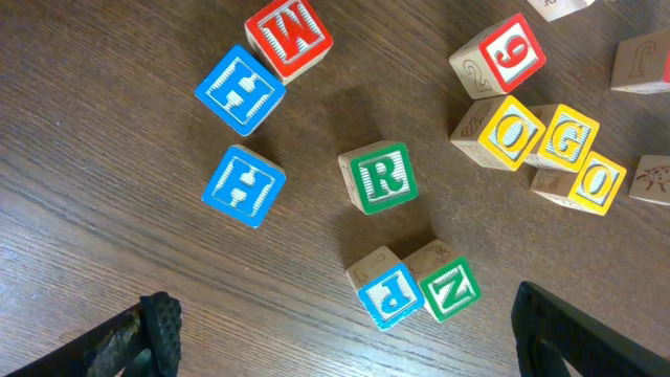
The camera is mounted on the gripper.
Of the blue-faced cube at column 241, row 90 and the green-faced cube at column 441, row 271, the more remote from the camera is the green-faced cube.
